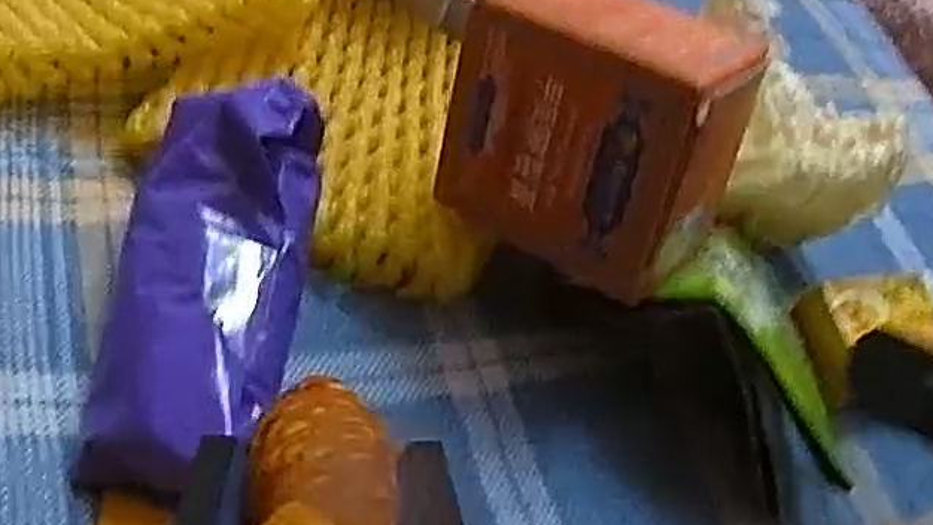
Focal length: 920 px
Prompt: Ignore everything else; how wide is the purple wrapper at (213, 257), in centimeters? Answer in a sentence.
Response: Edge to edge, the purple wrapper at (213, 257) spans 3.1 cm.

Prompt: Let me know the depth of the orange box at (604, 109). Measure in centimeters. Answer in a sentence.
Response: The orange box at (604, 109) has a depth from the camera of 15.1 cm.

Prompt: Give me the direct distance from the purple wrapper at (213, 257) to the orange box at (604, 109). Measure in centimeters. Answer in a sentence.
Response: distance from the purple wrapper at (213, 257) to the orange box at (604, 109) is roughly 7.1 cm

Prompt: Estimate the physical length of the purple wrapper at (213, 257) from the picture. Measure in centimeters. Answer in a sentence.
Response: The maximum extent of the purple wrapper at (213, 257) is roughly 7.1 cm.

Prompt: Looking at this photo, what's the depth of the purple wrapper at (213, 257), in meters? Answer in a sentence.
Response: Relative to the camera, the purple wrapper at (213, 257) sits at a depth of 0.152 m.

